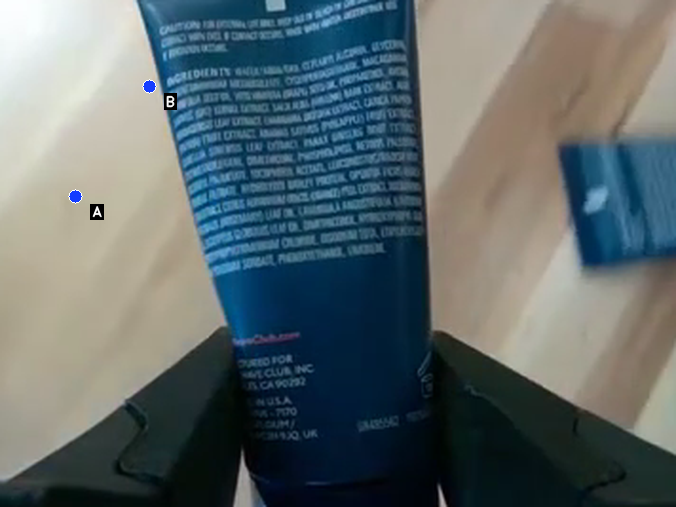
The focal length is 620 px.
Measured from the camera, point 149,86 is 23.1 cm away.
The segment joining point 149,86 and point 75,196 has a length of 5.1 cm.
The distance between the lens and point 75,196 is 21.8 cm.
